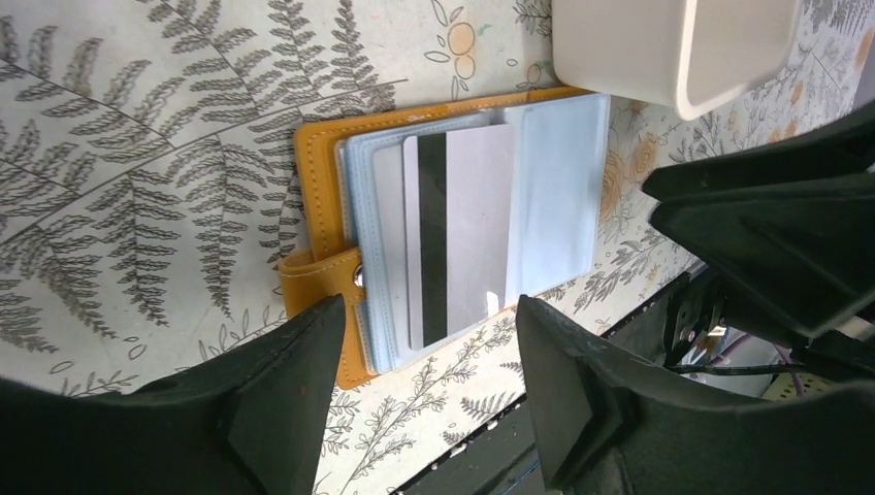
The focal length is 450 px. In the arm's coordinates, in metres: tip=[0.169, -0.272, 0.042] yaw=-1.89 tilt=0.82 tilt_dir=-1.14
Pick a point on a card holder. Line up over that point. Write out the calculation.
Card holder: at (323, 267)
Where the gripper would land: (397, 286)
Error right in the picture ≈ -0.028 m
Error up in the picture ≈ 0.016 m
Picture right, in the arm's axes = (cos(yaw), sin(yaw)) = (cos(-1.89), sin(-1.89)) = (-0.314, -0.949)
Picture up, in the arm's axes = (-sin(yaw), cos(yaw)) = (0.949, -0.314)
Move = error right × picture right + error up × picture up = -0.028 × (-0.314, -0.949) + 0.016 × (0.949, -0.314) = (0.024, 0.022) m
Goal = tip + move = (0.169, -0.272) + (0.024, 0.022) = (0.193, -0.250) m
Distance to move = √(0.024² + 0.022²) = 0.033 m
Lined up before moving (within 0.02 m)? 0.033 ≥ 0.02, so no
